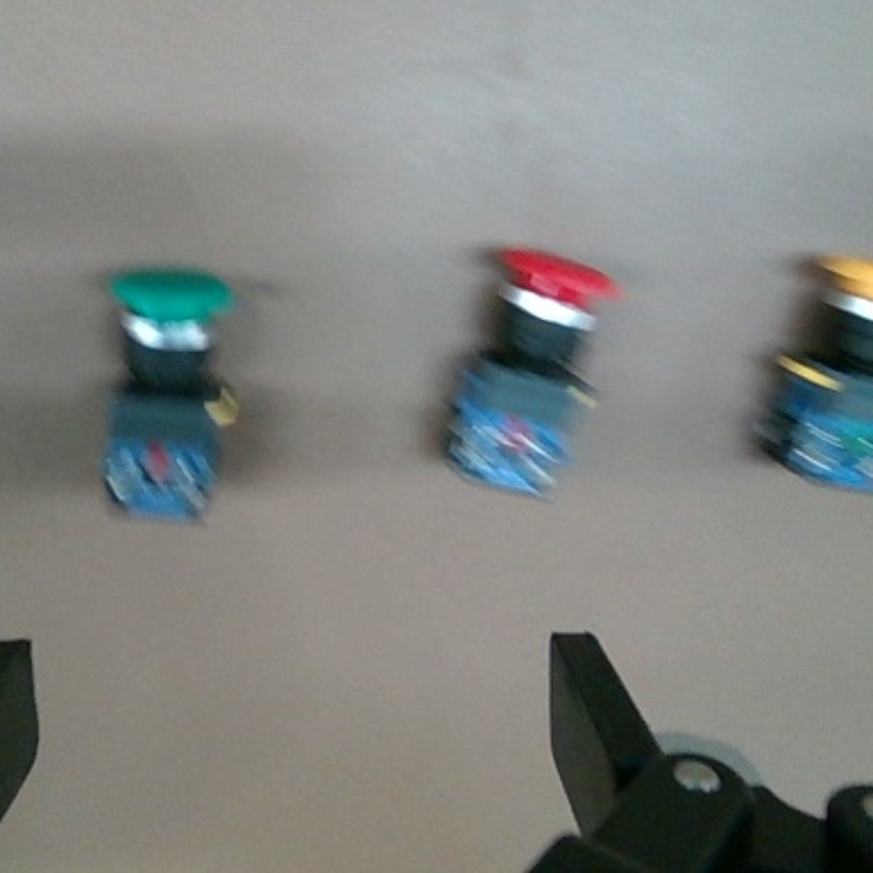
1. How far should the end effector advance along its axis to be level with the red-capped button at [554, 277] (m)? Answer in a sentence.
Only counting the approach direction, the red-capped button at [554, 277] is forward of the fingertip plane by 0.121 meters.
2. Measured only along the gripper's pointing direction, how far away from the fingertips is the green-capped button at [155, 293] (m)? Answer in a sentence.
The forward distance from the fingertips along the approach axis to the green-capped button at [155, 293] is 0.116 meters.
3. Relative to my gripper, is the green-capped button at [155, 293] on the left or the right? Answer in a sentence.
The green-capped button at [155, 293] is positioned to the gripper's left.
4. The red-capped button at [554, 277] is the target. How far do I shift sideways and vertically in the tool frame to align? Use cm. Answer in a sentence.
To center the red-capped button at [554, 277] on the tool axis, the gripper moves 7.6 centimeters right and 6.3 centimeters up.
